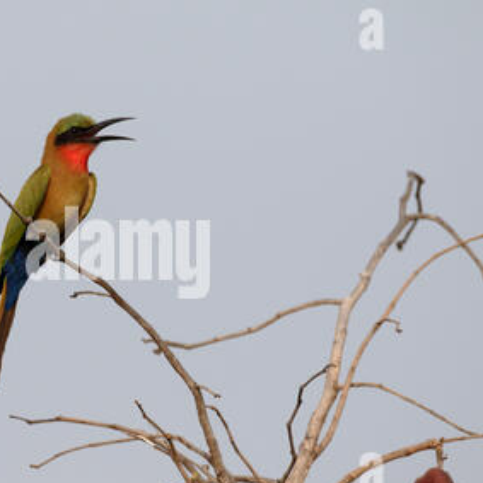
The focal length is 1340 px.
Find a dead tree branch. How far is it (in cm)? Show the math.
Location: (250, 328)
Opposite edges: (156, 354), (340, 301)
Size in pixels = √((340 − 156)² + (354 − 301)²) = 191 px
True size ≈ 13.6 cm
Depth = focal length × true size ÷ size in pixels = 1340 × 13.6 ÷ 191 = 95.4 cm
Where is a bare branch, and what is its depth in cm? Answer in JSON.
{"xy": [338, 354], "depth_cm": 95.8}
